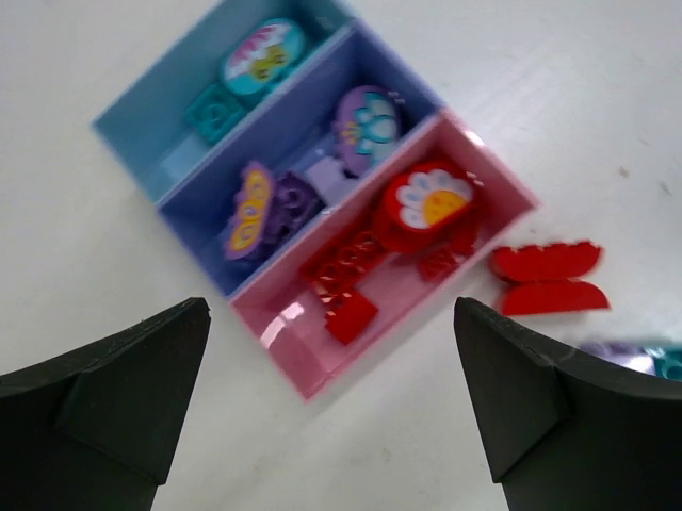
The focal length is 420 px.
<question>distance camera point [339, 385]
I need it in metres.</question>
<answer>0.298 m</answer>
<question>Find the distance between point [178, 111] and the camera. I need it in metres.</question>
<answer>0.304 m</answer>
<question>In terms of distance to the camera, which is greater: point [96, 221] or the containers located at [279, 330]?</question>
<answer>point [96, 221]</answer>
